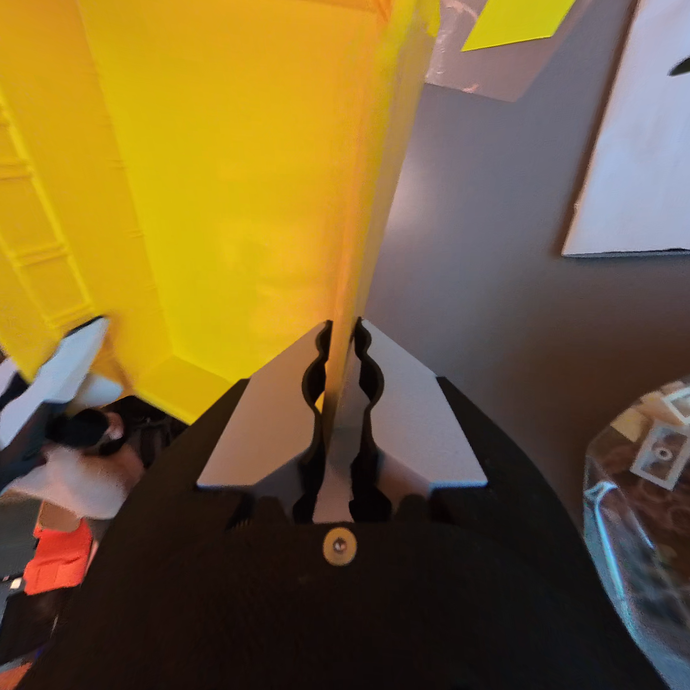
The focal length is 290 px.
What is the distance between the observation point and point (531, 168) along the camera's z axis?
17.2 centimetres

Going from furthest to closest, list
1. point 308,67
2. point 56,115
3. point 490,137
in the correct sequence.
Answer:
point 490,137 → point 56,115 → point 308,67

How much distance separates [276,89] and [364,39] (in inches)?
1.71

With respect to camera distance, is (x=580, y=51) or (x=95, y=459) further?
(x=95, y=459)

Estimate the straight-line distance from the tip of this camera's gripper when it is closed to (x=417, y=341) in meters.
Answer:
0.081

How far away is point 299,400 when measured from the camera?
0.086 metres

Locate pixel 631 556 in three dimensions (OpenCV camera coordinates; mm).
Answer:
(76, 56, 76)

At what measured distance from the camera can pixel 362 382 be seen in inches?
4.23

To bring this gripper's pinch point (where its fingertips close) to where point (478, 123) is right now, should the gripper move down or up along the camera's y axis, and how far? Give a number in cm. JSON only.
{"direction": "up", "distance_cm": 14.4}

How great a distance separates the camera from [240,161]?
0.514 feet

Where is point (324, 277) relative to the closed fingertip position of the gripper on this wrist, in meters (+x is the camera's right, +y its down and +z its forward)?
(-0.011, -0.027, 0.020)

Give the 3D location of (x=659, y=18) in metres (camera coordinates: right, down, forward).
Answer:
(0.149, -0.155, 0.137)

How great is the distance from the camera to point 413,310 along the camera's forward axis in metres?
0.219

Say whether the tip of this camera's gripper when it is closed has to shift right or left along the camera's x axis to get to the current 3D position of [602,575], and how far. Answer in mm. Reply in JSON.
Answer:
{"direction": "right", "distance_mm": 73}

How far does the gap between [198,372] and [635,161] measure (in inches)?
12.63

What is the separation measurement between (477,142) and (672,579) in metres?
0.240

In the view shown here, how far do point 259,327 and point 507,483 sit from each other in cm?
18.7

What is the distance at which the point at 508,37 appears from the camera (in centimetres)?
20.0

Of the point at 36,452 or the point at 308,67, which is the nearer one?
the point at 308,67

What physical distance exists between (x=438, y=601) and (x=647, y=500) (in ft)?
0.244

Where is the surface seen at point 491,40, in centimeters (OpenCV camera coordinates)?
(10.6, -22.2, 21.1)

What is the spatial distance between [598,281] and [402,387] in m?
0.121

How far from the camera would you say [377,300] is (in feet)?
0.822

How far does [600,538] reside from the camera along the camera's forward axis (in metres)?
0.081

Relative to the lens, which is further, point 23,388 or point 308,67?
point 23,388

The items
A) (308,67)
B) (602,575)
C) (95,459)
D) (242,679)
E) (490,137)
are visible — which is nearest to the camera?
(242,679)

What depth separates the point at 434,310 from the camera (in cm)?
20.6
